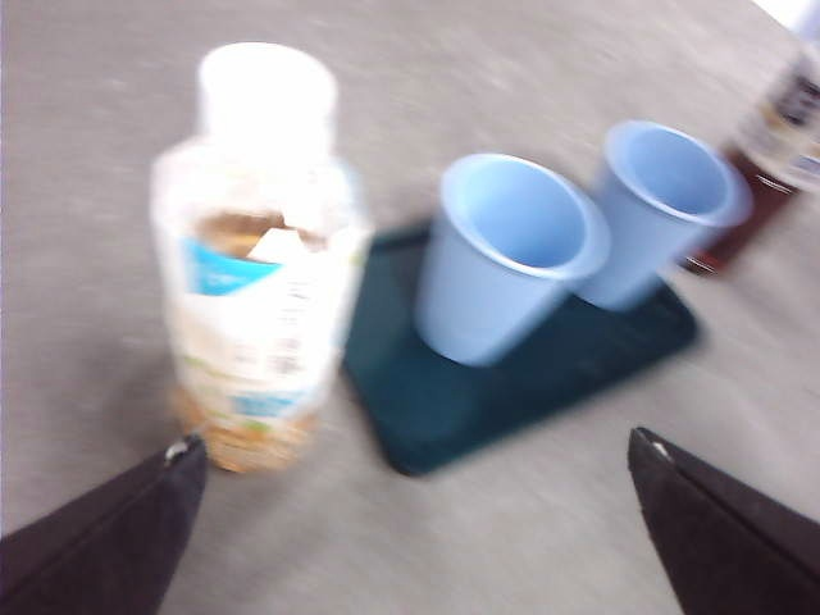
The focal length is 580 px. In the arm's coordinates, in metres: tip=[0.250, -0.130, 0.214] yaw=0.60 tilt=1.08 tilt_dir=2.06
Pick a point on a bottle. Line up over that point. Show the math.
Bottle: pixel (260, 223)
Where the gripper would land: below the image
Error right in the image ~ -0.045 m
Error up in the image ~ 0.067 m
Image right, in the arm's axes = (cos(yaw), sin(yaw)) = (cos(0.60), sin(0.60)) = (0.825, 0.565)
Image up, in the arm's axes = (-sin(yaw), cos(yaw)) = (-0.565, 0.825)
Move = error right * image right + error up * image up = -0.045 * (0.825, 0.565) + 0.067 * (-0.565, 0.825) = (-0.075, 0.030) m
New position = tip + move = (0.250, -0.130) + (-0.075, 0.030) = (0.175, -0.100) m
Distance to move = sqrt((-0.075)**2 + 0.030**2) = 0.081 m
Lined up before the move (within 0.02 m)? 0.081 >= 0.02, so no
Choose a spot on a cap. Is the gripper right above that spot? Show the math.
Cap: pixel (265, 92)
Where the gripper would land: below the image
Error right in the image ~ -0.046 m
Error up in the image ~ 0.080 m
Image right, in the arm's axes = (cos(yaw), sin(yaw)) = (cos(0.60), sin(0.60)) = (0.825, 0.565)
Image up, in the arm's axes = (-sin(yaw), cos(yaw)) = (-0.565, 0.825)
Move = error right * image right + error up * image up = -0.046 * (0.825, 0.565) + 0.080 * (-0.565, 0.825) = (-0.083, 0.040) m
New position = tip + move = (0.250, -0.130) + (-0.083, 0.040) = (0.167, -0.090) m
Distance to move = sqrt((-0.083)**2 + 0.040**2) = 0.092 m
Lined up (within 0.02 m)? 0.092 >= 0.02, so no
